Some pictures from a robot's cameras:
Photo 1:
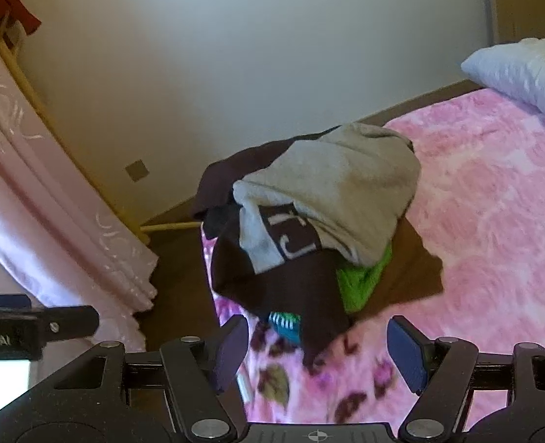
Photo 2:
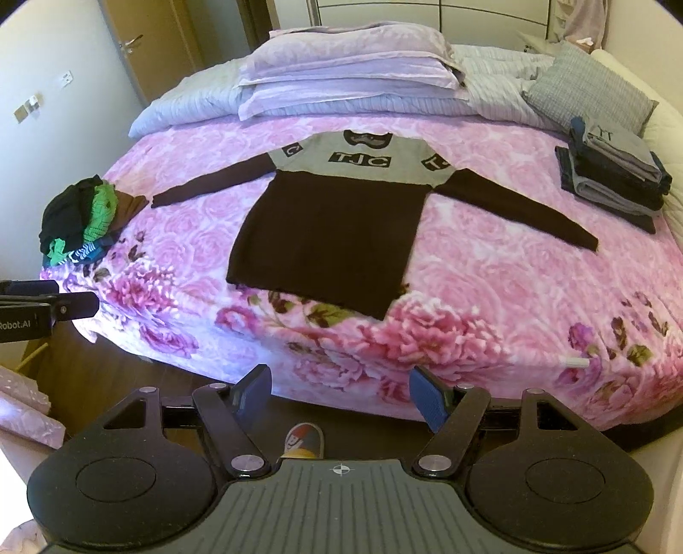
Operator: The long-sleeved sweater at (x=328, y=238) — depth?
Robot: Close to 25.2 inches.
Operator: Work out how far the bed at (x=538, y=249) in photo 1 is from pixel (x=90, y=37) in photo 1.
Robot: The distance is about 62.5 inches.
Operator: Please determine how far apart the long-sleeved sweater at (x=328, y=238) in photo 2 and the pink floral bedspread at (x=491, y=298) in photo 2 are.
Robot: It comes to 13.4 inches.
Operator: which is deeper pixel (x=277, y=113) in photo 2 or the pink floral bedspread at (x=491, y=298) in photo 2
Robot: Pixel (x=277, y=113) in photo 2 is more distant.
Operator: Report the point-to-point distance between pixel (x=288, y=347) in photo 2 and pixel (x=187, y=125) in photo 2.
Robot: My estimate is 45.8 inches.
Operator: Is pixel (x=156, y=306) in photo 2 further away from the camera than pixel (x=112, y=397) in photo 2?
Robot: nope
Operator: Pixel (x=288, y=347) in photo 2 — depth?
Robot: 22.1 inches or so.
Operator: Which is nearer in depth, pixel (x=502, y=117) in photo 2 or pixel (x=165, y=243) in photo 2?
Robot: Pixel (x=165, y=243) in photo 2 is closest.
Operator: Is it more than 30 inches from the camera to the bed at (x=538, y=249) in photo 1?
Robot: nope
